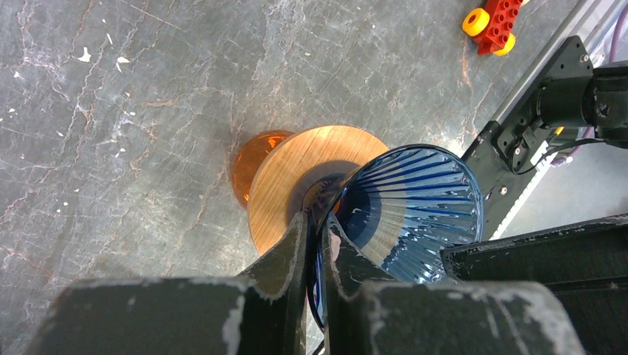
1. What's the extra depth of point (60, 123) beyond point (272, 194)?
by 7.5 cm
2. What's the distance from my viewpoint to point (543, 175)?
About 46.3 cm from the camera.
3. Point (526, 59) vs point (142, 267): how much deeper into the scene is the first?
By about 13.3 cm.
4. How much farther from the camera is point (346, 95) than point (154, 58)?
Close to 6.9 cm.
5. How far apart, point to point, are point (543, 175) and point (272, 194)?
Estimated: 45.7 cm.
